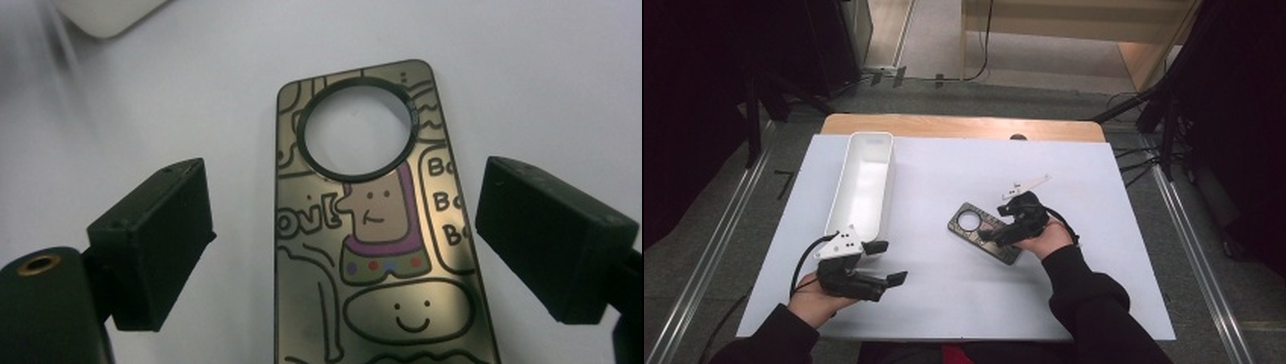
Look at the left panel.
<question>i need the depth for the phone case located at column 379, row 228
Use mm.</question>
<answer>130</answer>
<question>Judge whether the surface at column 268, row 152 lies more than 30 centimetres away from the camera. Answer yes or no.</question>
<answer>No.</answer>
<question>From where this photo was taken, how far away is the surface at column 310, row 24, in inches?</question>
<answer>7.8</answer>
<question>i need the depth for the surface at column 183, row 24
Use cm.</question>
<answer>22.7</answer>
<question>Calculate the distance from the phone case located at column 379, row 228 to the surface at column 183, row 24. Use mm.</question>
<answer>199</answer>
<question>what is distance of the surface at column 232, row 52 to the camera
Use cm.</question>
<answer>20.5</answer>
